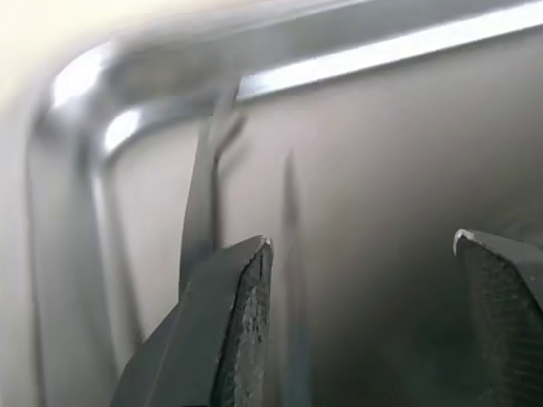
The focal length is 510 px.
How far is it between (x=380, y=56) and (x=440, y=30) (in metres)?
0.03

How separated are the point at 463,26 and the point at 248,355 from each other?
0.589ft

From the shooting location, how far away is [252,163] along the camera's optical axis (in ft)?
0.60

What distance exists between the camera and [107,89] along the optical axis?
203mm

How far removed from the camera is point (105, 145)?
0.606ft

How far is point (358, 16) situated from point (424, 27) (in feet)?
0.09

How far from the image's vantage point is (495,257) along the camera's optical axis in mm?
81

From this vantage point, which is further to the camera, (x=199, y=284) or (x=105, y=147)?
(x=105, y=147)

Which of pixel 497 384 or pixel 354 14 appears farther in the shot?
pixel 354 14

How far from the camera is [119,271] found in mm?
151

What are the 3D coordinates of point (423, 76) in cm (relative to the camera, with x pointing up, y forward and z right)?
(5.1, 19.8, 6.1)

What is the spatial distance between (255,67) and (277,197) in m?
0.05

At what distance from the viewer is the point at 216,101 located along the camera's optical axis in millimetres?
191

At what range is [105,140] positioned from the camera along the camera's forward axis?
0.611ft

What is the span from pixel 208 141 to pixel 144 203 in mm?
36

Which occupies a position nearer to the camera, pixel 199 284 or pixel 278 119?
pixel 199 284

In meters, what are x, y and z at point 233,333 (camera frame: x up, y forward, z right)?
(-0.017, 0.069, -0.005)

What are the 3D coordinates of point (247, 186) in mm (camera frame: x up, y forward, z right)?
(6, 177, -8)

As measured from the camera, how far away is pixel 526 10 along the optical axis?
20.5cm

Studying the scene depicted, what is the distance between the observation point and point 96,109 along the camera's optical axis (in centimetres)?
19.8

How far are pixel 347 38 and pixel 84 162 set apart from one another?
10.7 cm
